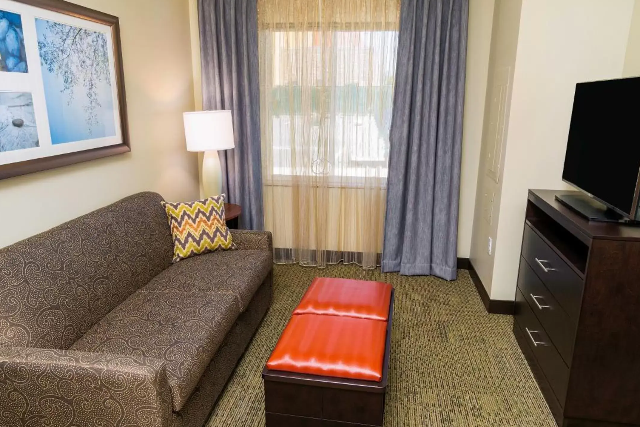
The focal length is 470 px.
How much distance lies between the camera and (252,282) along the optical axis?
268 centimetres

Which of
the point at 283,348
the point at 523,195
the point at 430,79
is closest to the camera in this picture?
the point at 283,348

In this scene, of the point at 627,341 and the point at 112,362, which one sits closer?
the point at 112,362

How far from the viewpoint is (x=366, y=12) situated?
3.61m

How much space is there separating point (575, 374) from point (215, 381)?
1.61 m

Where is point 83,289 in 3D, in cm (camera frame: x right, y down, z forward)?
(-110, 35, 216)

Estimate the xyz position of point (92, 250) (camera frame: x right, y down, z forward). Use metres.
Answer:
(-1.13, 0.19, 2.31)

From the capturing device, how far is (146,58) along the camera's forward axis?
3.23 m

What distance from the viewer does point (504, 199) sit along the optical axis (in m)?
3.05

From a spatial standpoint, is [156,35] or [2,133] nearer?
[2,133]

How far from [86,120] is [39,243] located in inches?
31.6

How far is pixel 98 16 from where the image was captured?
8.64ft

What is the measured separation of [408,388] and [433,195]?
70.0 inches

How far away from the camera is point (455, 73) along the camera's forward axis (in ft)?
11.6

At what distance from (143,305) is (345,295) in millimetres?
1026

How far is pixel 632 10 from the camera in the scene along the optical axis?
2.67m

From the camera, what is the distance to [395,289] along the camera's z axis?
3656mm

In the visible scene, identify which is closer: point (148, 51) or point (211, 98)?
point (148, 51)

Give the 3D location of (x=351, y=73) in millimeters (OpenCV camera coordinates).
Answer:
(241, -1084, 3697)

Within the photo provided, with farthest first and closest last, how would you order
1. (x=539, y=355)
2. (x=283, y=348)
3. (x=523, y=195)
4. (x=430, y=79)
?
1. (x=430, y=79)
2. (x=523, y=195)
3. (x=539, y=355)
4. (x=283, y=348)

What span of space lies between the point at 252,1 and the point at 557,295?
118 inches

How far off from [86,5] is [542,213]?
9.32ft

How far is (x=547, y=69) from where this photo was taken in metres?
2.82
